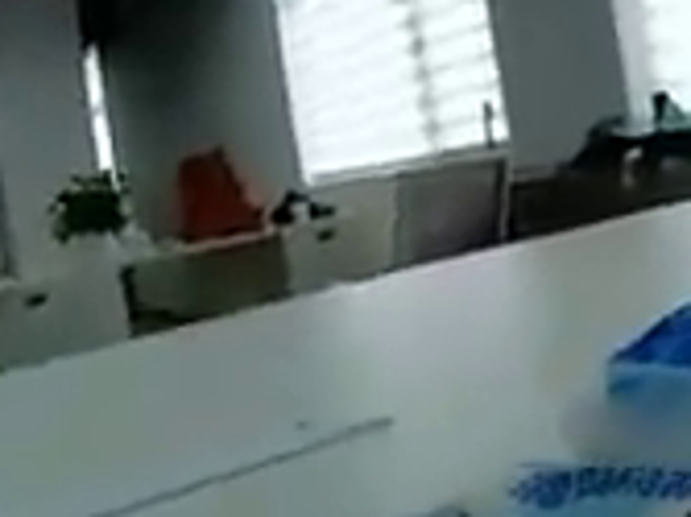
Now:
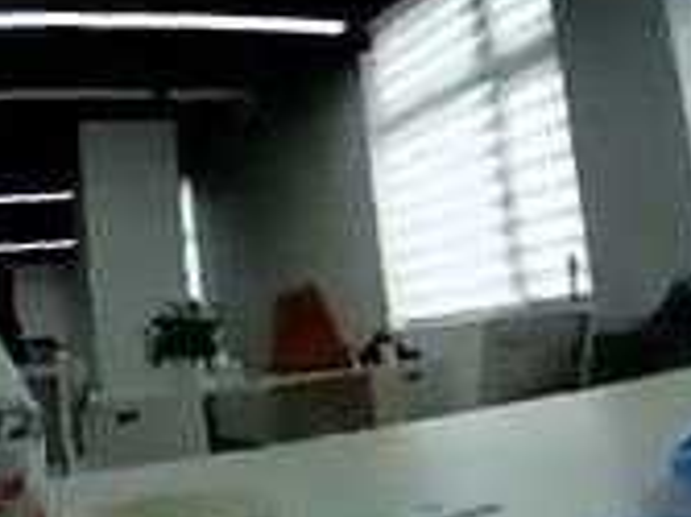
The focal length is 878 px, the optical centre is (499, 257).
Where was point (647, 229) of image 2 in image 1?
[564, 73]
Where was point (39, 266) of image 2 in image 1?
out of view
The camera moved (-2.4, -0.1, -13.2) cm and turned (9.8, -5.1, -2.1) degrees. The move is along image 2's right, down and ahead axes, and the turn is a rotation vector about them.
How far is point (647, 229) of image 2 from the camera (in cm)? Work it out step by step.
In image 1: (564, 73)
Lens distortion: small
With the camera's turn undone = (564, 73) rotated by (-9.8, 5.1, 2.1) degrees = (645, 229)
Shift in x = 645 - 647 = -2 px, too small to triangulate
Depth ~ 322.7 cm
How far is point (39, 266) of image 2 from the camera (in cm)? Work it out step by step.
In image 1: out of view, so can't triangulate
Depth ~ 474.6 cm
